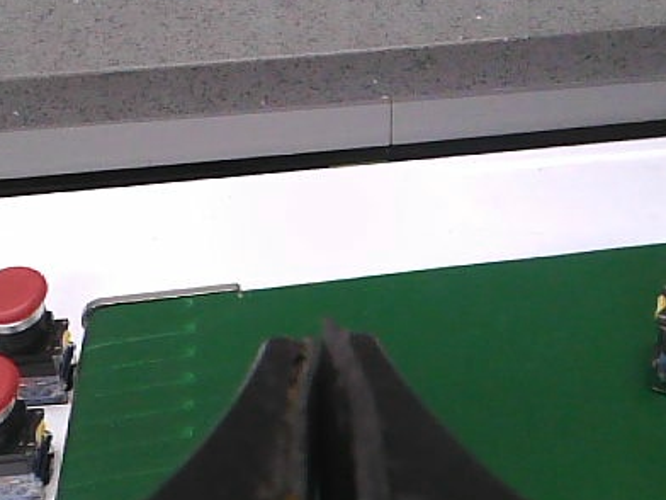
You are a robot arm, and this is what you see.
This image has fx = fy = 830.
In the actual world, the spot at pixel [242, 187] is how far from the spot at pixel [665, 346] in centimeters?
Approximately 33.0 centimeters
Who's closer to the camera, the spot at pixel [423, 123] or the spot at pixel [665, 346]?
The spot at pixel [665, 346]
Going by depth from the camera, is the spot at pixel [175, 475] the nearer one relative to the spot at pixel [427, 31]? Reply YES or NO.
YES
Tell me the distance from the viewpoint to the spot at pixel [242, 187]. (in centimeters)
Approximately 59.7 centimeters
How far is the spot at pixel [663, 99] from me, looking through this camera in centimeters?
Approximately 60.3 centimeters
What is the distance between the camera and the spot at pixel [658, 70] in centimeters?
Approximately 57.7 centimeters
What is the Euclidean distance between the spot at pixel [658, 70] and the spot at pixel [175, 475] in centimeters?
Approximately 57.1 centimeters
